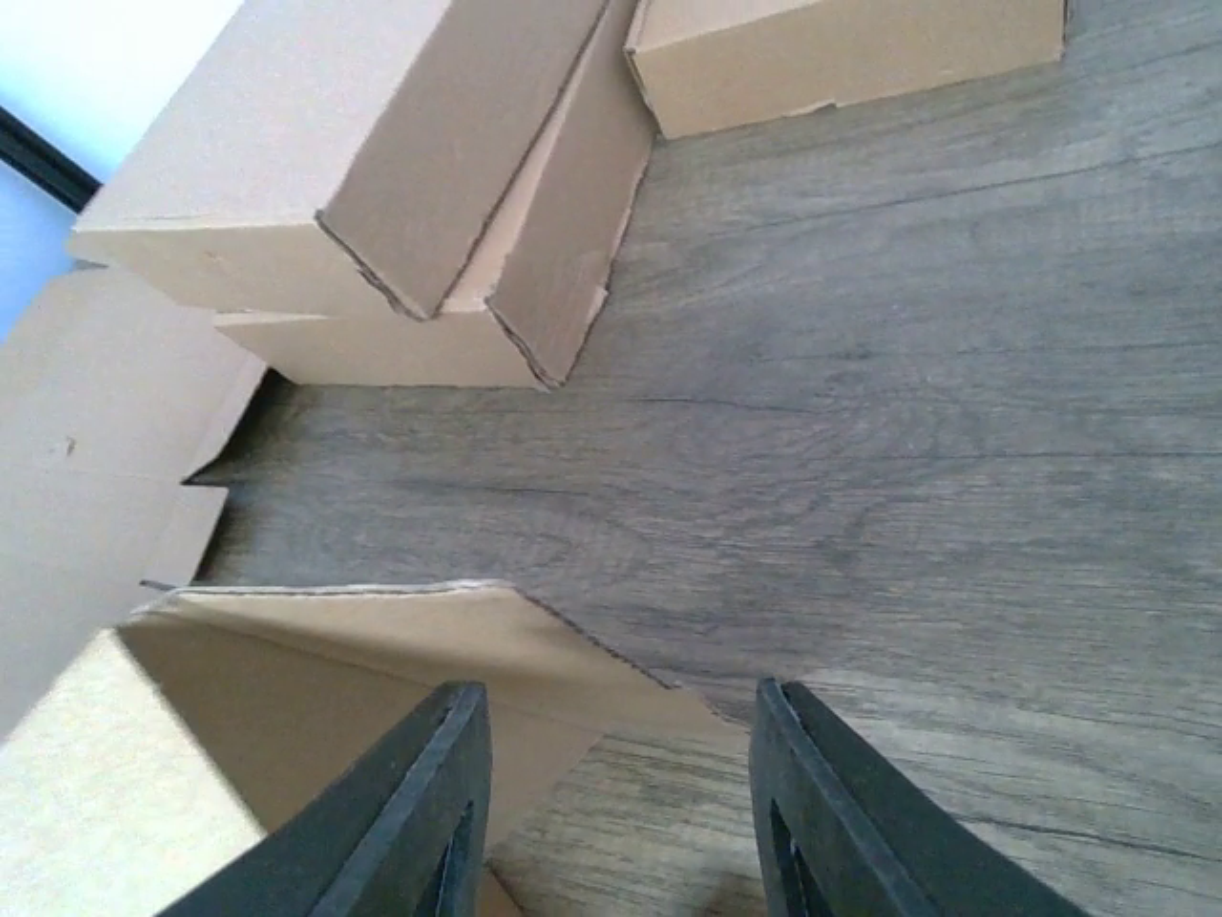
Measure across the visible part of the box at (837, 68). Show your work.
True size ≈ 16.5 cm
Opposite edges: (634, 68), (1011, 68)
Apparent size = 1011 − 634 = 377 px
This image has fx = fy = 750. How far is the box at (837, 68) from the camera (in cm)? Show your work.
Depth = focal length × true size ÷ apparent size = 750 × 16.5 ÷ 377 = 32.8 cm
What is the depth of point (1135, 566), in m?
0.214
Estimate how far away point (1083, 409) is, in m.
0.240
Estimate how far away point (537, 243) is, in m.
0.317
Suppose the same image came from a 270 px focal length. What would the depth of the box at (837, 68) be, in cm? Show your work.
Depth = focal length × true size ÷ apparent size = 270 × 16.5 ÷ 377 = 11.8 cm
